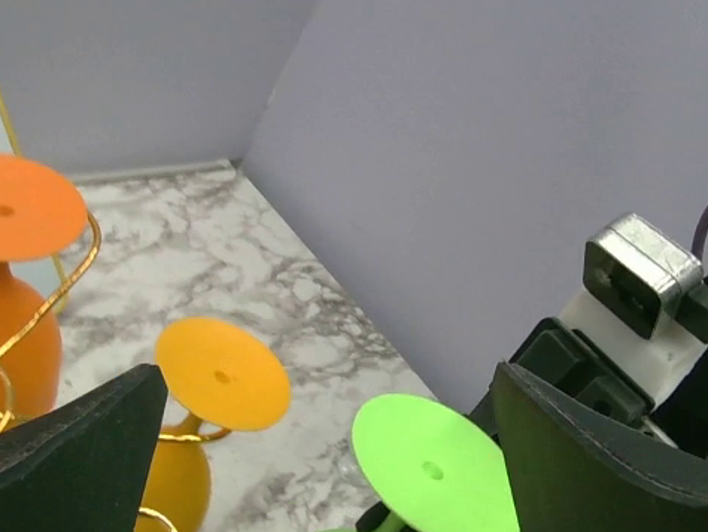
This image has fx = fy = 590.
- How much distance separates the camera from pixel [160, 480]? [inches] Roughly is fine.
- About 12in.
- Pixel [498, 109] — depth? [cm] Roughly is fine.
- About 77cm.
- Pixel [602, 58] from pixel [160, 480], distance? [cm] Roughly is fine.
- About 65cm.
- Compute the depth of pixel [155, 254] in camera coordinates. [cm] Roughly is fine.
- About 80cm.
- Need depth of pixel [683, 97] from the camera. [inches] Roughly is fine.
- About 25in.
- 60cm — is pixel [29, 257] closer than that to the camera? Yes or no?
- Yes.
